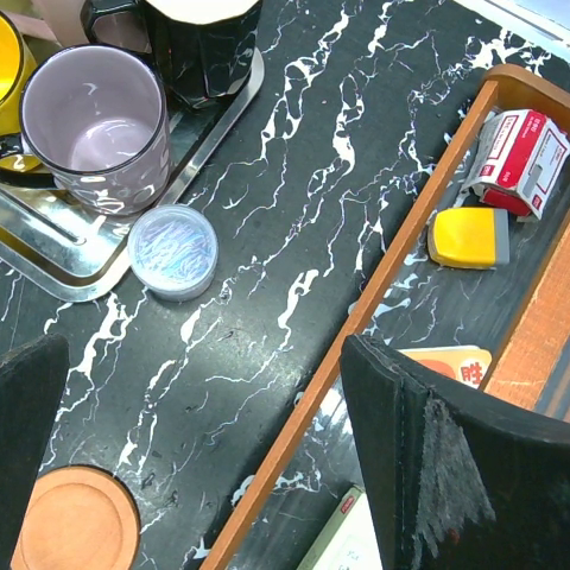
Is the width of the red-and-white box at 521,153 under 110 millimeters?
Yes.
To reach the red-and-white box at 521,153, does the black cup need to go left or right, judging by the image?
Right.
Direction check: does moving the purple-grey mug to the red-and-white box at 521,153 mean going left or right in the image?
Right.
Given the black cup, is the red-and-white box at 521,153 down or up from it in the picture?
Down.
